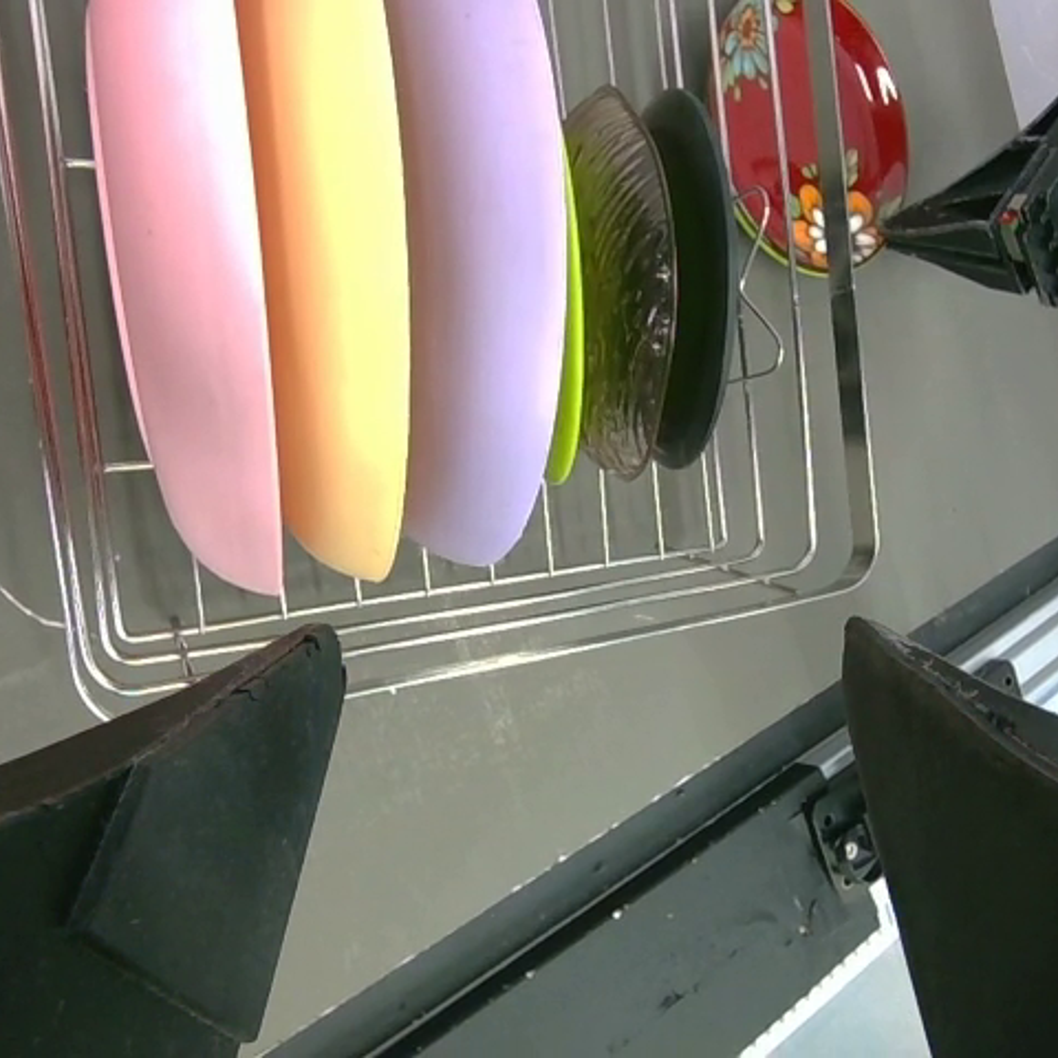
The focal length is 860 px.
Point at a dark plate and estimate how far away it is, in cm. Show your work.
Position in the image: (675, 120)
Edge pixels: (687, 93), (699, 454)
Apparent span = sqrt((699 - 687)**2 + (454 - 93)**2) = 361 px
True span ~ 13.1 cm
Depth = focal length * true span / apparent span = 860 * 13.1 / 361 = 31.2 cm
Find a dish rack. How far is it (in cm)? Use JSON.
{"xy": [743, 534], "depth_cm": 48.2}
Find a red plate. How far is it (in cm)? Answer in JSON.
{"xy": [871, 109], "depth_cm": 50.4}
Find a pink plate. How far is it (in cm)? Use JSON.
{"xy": [162, 60], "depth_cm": 15.8}
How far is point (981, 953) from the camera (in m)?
0.095
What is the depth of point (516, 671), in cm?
41.4
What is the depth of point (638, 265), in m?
0.293
